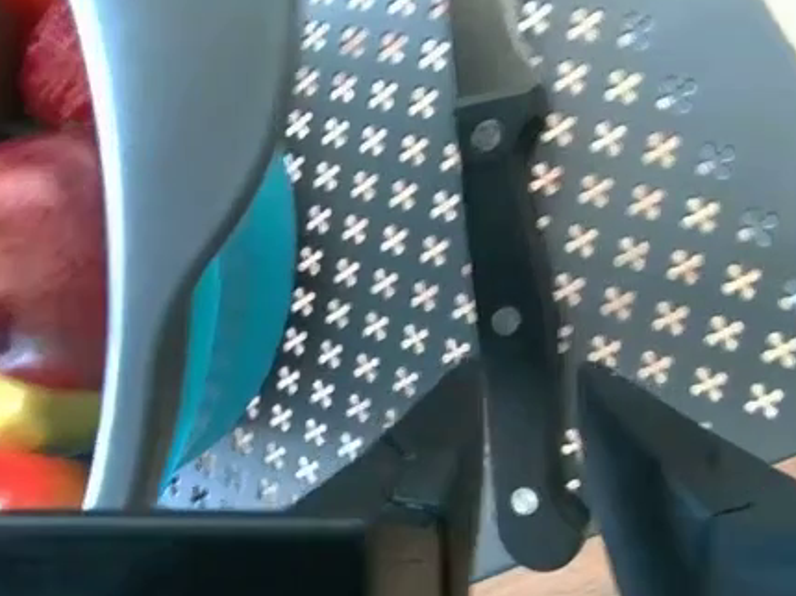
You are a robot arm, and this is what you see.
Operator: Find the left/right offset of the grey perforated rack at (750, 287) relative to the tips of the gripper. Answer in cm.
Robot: 4.6 to the right
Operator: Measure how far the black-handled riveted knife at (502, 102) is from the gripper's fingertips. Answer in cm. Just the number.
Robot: 6.2
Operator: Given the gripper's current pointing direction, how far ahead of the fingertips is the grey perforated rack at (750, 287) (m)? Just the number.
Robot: 0.017
